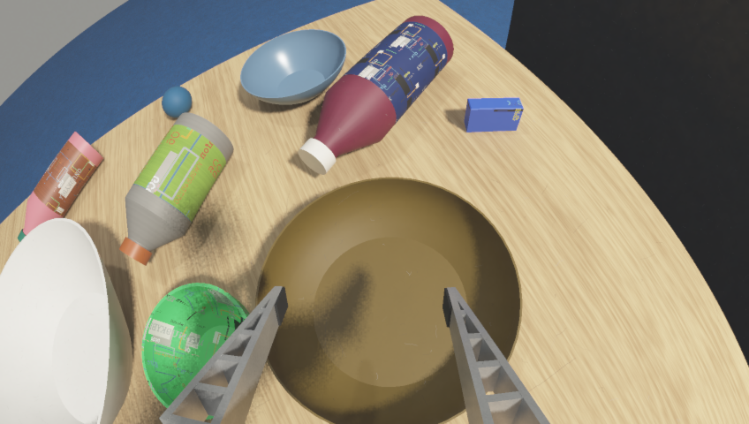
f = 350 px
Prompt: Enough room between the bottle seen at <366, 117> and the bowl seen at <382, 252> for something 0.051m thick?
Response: no

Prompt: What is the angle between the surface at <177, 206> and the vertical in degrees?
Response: approx. 18 degrees

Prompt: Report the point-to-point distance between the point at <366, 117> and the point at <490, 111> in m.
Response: approx. 0.114m

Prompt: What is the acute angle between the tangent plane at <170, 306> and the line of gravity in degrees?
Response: approx. 7 degrees

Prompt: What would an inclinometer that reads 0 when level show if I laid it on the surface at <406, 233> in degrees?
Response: approx. 31 degrees

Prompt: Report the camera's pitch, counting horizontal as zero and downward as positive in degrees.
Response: approx. 62 degrees

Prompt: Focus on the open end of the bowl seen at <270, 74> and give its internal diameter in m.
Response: approx. 0.115m

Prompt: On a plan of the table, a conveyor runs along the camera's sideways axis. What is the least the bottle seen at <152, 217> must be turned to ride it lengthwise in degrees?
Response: approx. 69 degrees

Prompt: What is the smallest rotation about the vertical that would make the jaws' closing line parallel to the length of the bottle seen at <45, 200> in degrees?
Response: approx. 62 degrees

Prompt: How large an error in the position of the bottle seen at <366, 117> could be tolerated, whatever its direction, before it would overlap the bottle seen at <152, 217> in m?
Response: approx. 0.076m

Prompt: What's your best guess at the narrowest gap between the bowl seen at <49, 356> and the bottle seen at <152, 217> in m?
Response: approx. 0.019m

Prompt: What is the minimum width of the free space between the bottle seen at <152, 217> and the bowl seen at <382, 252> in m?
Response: approx. 0.103m

